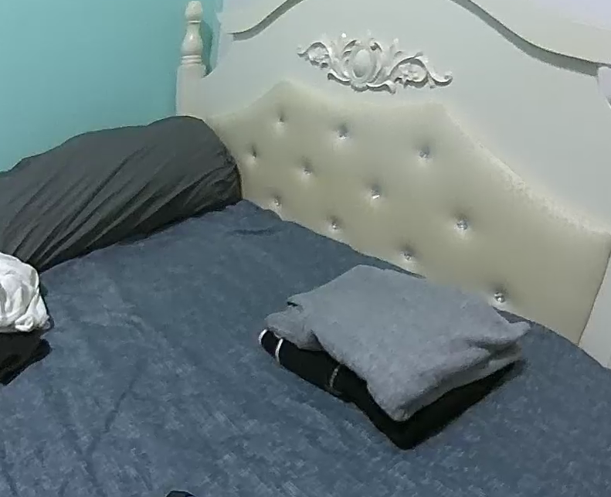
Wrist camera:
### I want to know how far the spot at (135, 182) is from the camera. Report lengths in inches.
41.2

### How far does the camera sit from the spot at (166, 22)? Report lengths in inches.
51.7

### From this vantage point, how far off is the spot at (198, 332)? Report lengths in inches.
29.6

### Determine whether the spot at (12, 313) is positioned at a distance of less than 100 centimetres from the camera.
Yes

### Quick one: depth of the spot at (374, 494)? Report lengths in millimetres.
448

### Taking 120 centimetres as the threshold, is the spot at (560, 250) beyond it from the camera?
No

